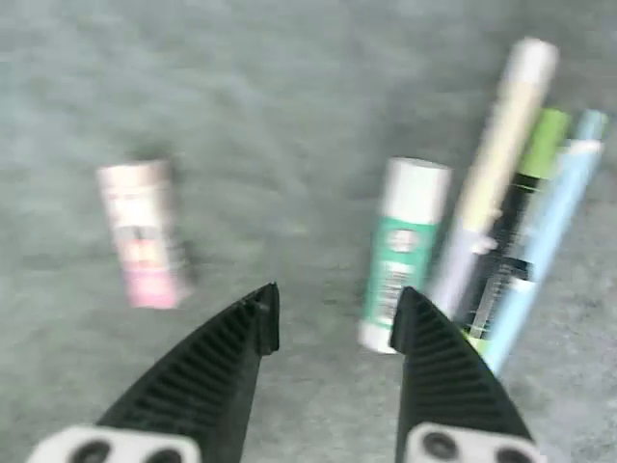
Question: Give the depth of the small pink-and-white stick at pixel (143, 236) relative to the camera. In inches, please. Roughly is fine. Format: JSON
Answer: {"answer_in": 7}

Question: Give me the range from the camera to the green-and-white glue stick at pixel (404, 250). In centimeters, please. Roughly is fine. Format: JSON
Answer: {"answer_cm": 18}

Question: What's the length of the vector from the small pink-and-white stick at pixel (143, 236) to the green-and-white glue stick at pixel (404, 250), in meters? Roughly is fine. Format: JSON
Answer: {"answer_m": 0.10}

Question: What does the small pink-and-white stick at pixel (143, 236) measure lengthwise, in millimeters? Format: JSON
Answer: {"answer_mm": 60}

